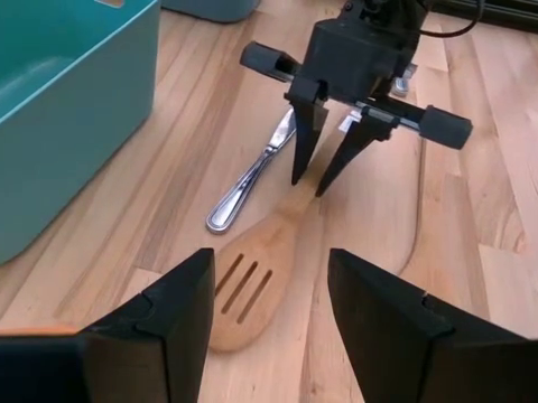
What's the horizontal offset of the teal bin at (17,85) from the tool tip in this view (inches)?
9.4 left
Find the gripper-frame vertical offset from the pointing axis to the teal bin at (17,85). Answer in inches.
1.8 up
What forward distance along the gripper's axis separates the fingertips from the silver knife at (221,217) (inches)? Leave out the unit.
7.1
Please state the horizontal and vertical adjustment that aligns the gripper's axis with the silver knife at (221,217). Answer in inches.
1.0 left, 2.2 down
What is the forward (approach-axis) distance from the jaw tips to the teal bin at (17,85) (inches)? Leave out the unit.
11.3
